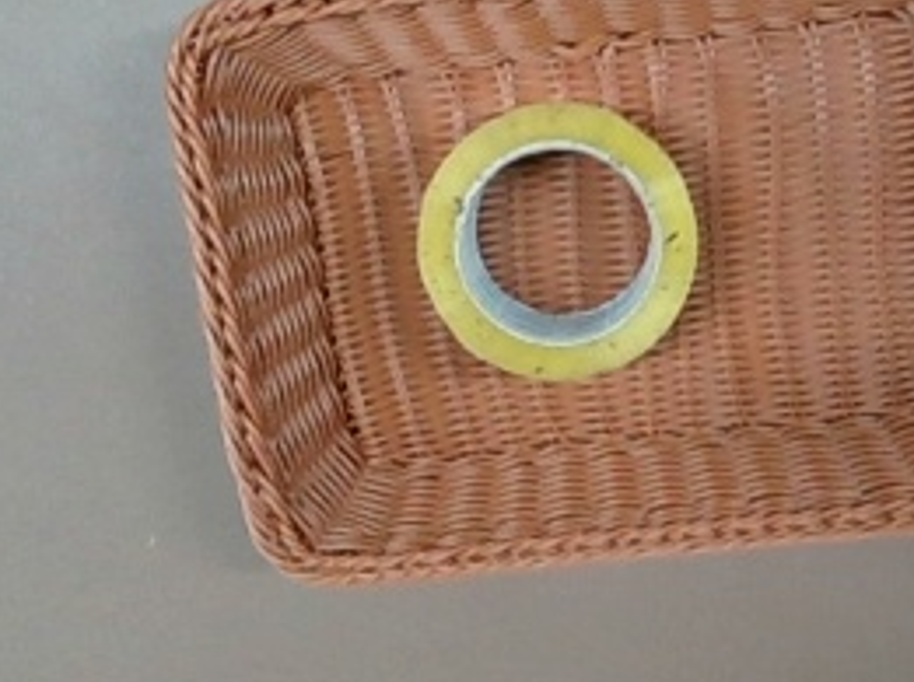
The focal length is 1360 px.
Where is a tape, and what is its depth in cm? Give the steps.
Pixel: (513, 334)
Endpoints: (434, 303), (682, 180)
Size in pixels = sqrt((682 - 434)^2 + (303 - 180)^2) = 277 px
True size ≈ 11.2 cm
Distance = focal length * true size / size in pixels = 1360 * 11.2 / 277 = 55.0 cm
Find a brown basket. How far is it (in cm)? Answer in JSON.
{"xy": [863, 368], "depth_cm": 60.2}
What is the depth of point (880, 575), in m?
0.62
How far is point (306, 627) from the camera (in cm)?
63.8
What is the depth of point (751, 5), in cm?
55.8
